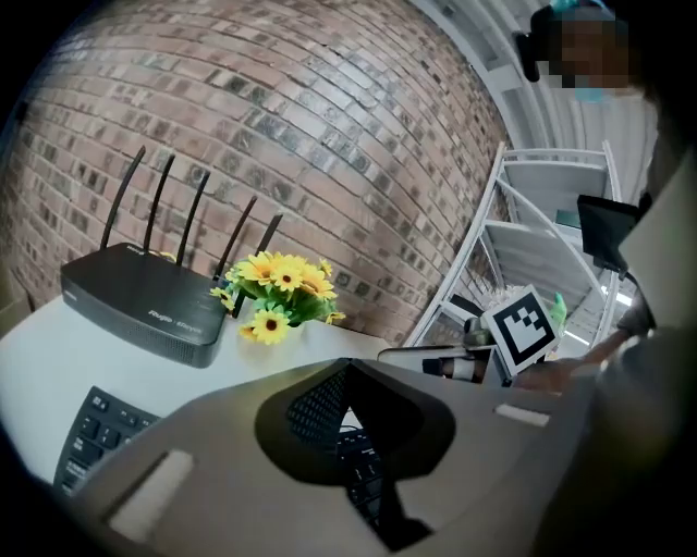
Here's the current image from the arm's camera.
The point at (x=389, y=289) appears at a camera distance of 56.4 centimetres.
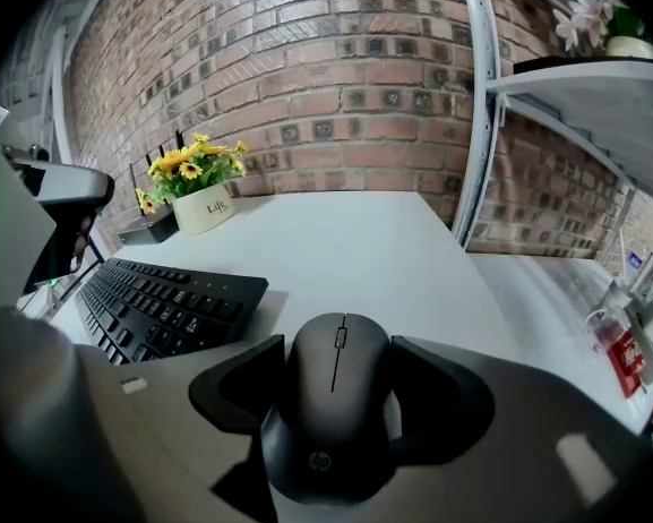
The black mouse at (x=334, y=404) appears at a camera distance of 6.7 centimetres.
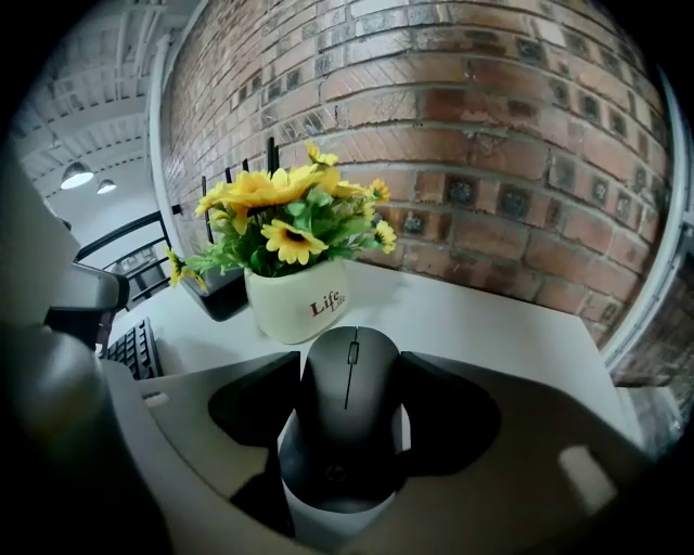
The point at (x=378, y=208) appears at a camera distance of 26.3 centimetres.
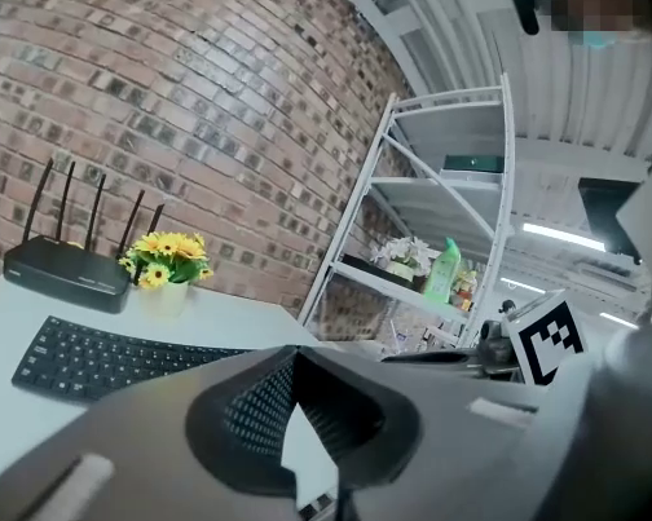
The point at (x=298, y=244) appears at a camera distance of 77.3 centimetres.
